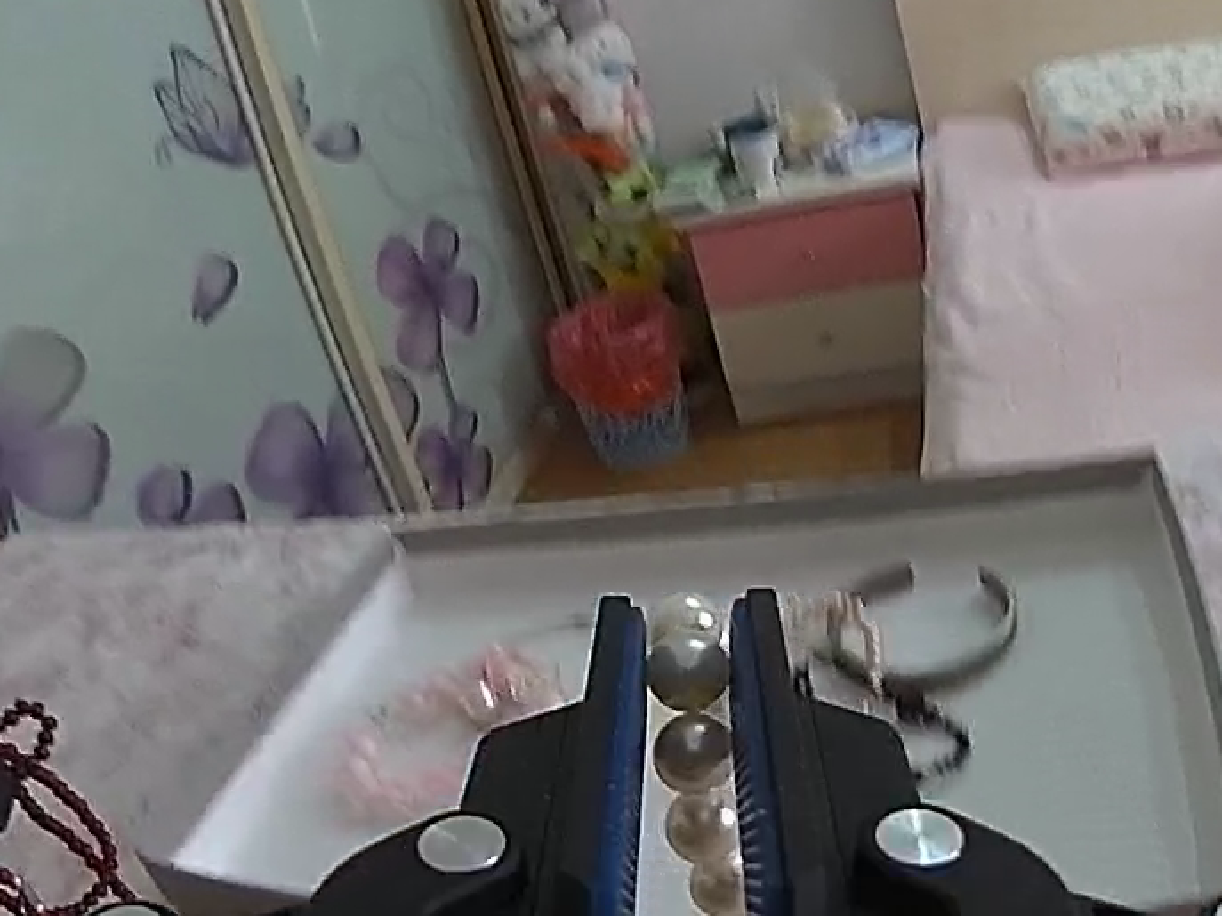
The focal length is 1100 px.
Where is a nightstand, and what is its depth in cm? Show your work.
Position in the image: (813, 278)
Opposite edges: (792, 176), (828, 410)
Apparent size = sqrt((828 - 792)^2 + (410 - 176)^2) = 237 px
Real size ≈ 46.5 cm
Depth = focal length * real size / apparent size = 1100 * 46.5 / 237 = 215.8 cm
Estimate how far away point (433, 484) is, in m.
1.910
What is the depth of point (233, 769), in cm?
35.3
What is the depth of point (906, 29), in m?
2.091
